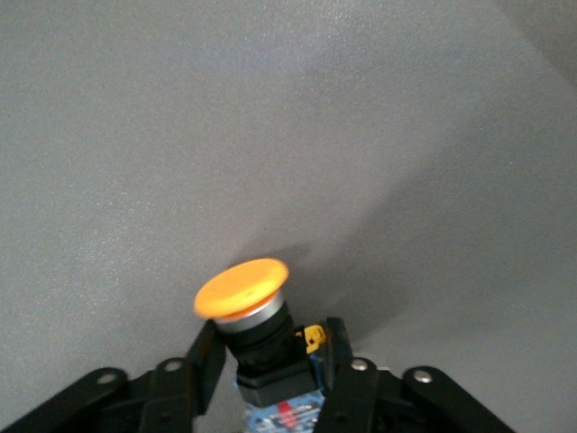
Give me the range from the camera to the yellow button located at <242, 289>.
That's 0.133 meters.

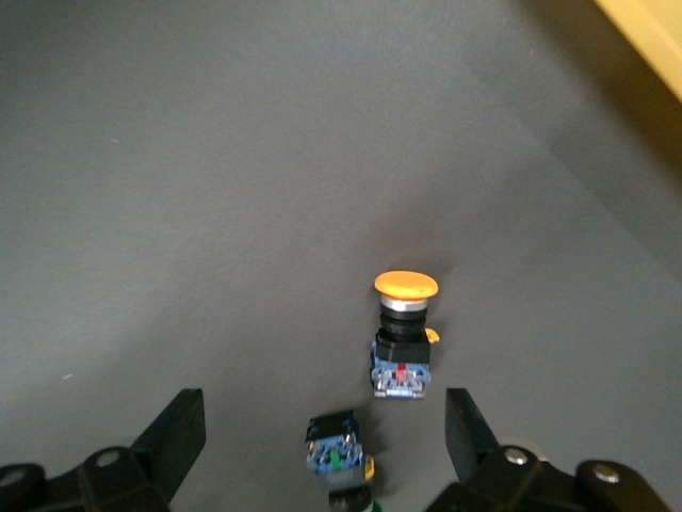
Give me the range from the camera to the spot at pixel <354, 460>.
That's 0.264 meters.

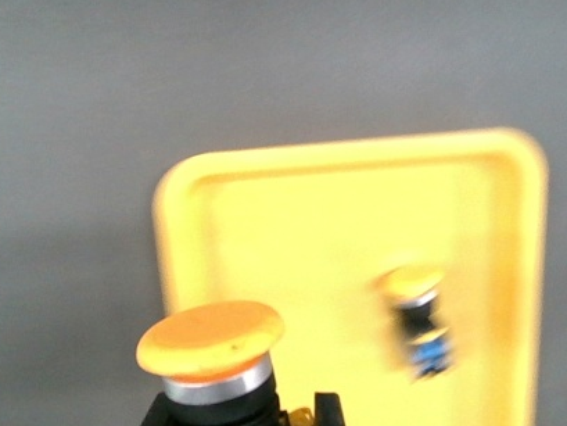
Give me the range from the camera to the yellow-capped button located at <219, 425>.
That's 0.127 meters.

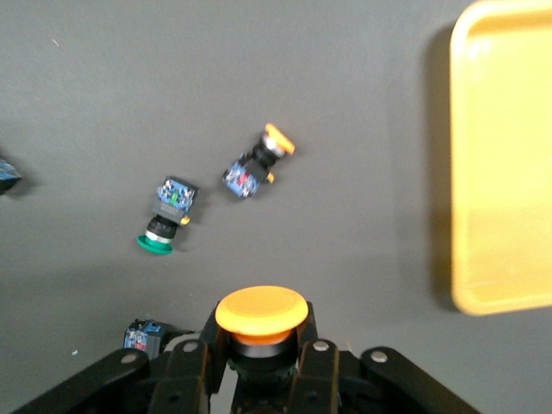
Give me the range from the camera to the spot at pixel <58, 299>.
That's 0.373 meters.

